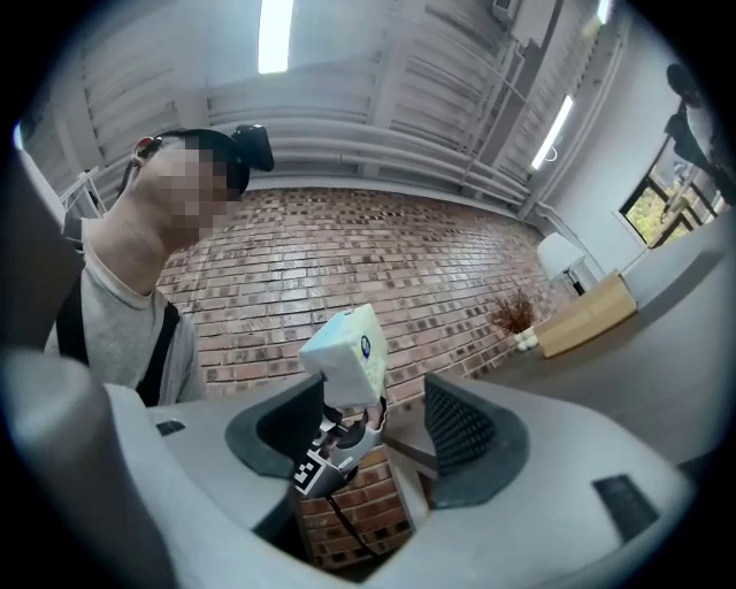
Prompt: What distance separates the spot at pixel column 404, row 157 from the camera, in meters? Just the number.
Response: 1.241

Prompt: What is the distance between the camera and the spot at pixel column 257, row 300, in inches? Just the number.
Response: 23.7

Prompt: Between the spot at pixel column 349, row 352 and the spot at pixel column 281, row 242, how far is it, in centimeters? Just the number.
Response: 83.2

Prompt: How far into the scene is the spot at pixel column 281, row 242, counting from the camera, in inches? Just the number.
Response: 31.5

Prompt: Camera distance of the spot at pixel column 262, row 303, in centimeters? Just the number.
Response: 60.2

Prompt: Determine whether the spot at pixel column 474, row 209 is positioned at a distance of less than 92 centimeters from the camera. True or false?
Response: False.

